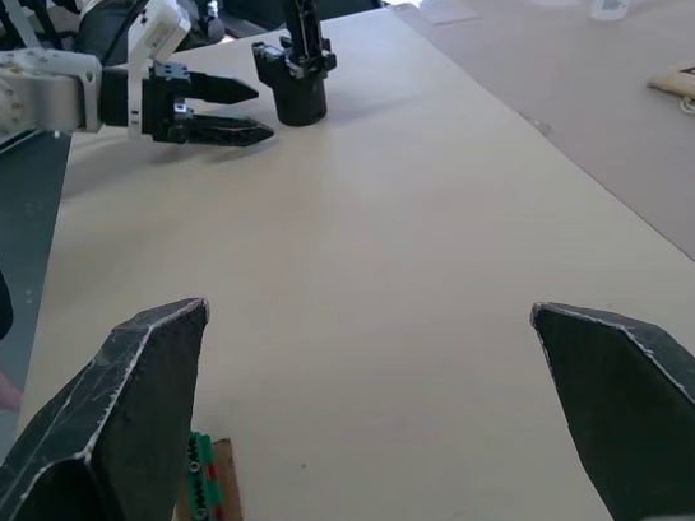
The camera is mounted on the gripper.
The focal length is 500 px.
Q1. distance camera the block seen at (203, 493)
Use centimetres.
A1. 21.1

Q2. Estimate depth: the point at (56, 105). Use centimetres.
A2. 38.5

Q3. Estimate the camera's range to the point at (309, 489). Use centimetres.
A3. 22.1

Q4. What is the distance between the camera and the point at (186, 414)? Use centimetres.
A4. 8.9

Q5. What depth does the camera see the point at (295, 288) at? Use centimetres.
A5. 30.9

